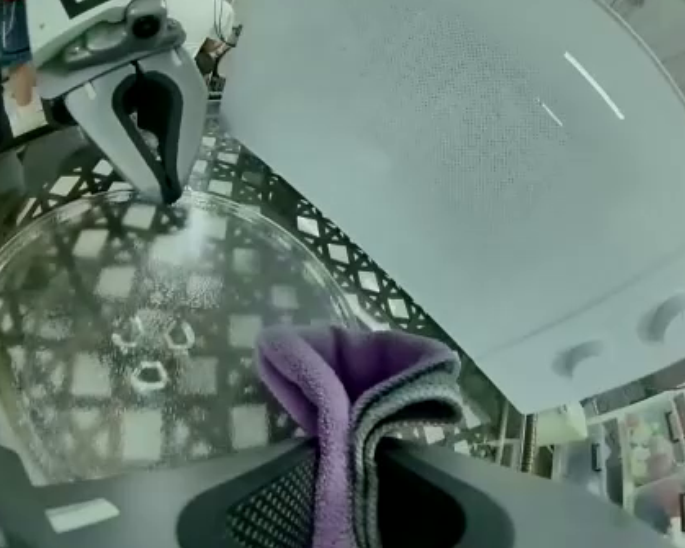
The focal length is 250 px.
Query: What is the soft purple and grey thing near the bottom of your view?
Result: A folded cloth
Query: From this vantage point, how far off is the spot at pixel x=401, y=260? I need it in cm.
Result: 20.6 cm
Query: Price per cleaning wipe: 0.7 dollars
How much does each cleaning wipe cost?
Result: 0.7 dollars
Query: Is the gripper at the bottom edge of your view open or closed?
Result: Closed, gripping something
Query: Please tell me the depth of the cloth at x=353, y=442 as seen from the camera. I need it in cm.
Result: 7.6 cm
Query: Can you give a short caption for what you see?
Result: A gripper holds a purple and grey cloth beside a round, clear plate, with another gripper nearby.
